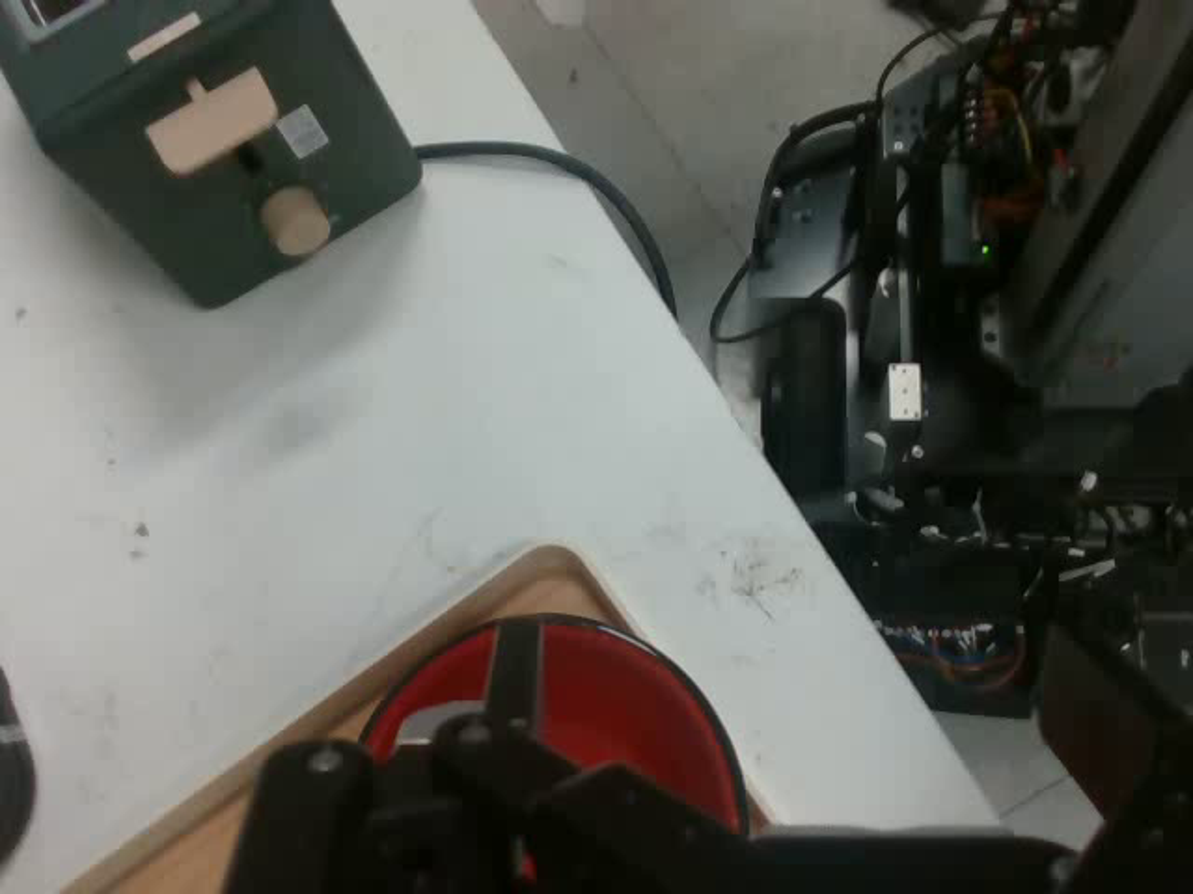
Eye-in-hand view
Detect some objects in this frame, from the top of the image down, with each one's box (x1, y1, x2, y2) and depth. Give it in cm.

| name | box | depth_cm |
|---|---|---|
| green toaster | [0, 0, 421, 307] | 44.1 |
| wooden tray | [67, 546, 636, 894] | 49.7 |
| black round object | [0, 670, 35, 866] | 50.7 |

